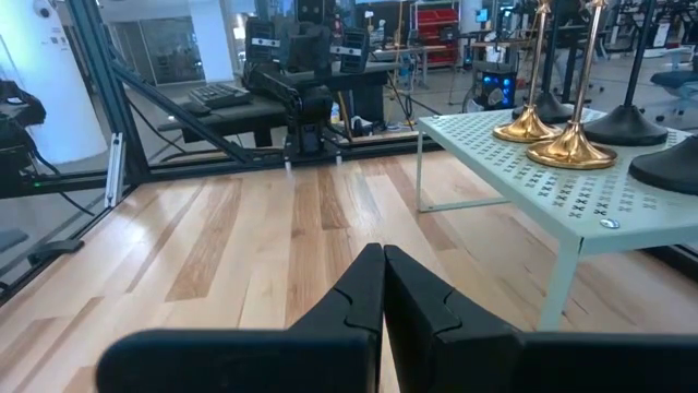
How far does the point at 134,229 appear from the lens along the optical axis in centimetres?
53.6

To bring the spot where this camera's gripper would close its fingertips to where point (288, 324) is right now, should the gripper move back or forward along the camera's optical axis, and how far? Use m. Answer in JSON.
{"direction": "forward", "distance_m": 0.226}

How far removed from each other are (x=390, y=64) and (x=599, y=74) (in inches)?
185.78

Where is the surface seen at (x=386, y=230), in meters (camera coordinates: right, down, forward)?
(0.050, 0.044, 0.480)

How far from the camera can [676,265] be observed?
372 millimetres

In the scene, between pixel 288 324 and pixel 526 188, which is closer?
pixel 526 188

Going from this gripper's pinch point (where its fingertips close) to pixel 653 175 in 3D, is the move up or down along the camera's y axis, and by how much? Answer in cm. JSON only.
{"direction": "up", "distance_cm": 3.4}

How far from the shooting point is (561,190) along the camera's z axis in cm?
24.2

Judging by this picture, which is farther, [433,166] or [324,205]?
[433,166]

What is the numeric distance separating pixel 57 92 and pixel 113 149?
3.865 m

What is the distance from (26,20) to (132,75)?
390.0cm

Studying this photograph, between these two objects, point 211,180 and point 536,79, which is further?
point 211,180

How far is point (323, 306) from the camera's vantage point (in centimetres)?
6.7

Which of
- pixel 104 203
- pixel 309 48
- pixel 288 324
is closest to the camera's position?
pixel 288 324

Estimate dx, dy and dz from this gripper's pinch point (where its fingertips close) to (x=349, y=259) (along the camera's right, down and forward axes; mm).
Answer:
(-11, 55, 316)

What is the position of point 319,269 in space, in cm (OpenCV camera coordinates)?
(-3.6, 8.2, 41.1)

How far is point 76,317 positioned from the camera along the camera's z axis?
0.365 metres

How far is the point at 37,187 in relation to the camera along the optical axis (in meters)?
0.711

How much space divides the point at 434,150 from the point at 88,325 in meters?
0.655

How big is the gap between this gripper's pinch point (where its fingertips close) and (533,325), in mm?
271

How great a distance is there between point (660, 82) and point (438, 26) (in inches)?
101.37

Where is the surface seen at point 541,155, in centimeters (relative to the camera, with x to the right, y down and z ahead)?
(15.8, -3.5, 29.1)

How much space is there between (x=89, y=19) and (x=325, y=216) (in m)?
0.528

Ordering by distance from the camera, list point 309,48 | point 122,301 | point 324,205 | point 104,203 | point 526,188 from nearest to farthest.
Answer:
point 526,188 → point 122,301 → point 309,48 → point 324,205 → point 104,203

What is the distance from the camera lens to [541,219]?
8.59 inches

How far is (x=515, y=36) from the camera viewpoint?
14.823 ft

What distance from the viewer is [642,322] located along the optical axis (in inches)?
12.03
